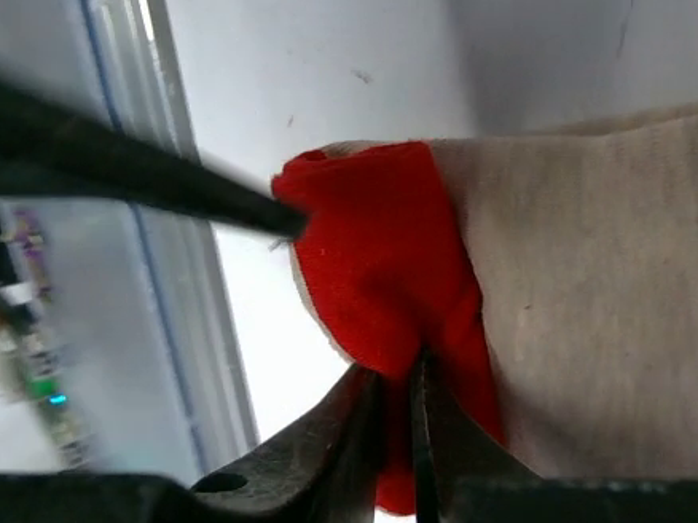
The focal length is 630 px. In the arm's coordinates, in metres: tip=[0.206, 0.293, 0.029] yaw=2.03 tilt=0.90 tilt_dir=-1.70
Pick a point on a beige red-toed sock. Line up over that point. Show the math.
Beige red-toed sock: pixel (663, 279)
Where the gripper would land: (456, 340)
Gap right in the picture ~ 0.054 m
Gap up in the picture ~ 0.036 m
Picture right, in the arm's axes = (cos(yaw), sin(yaw)) = (cos(2.03), sin(2.03)) = (-0.443, 0.896)
Picture up, in the arm's axes = (-sin(yaw), cos(yaw)) = (-0.896, -0.443)
Move = gap right * picture right + gap up * picture up = 0.054 * (-0.443, 0.896) + 0.036 * (-0.896, -0.443) = (-0.056, 0.032) m
Target = tip + move = (0.206, 0.293) + (-0.056, 0.032) = (0.150, 0.325) m
Length of the move = sqrt((-0.056)**2 + 0.032**2) = 0.064 m
Already lined up (within 0.02 m)? 0.064 >= 0.02, so no
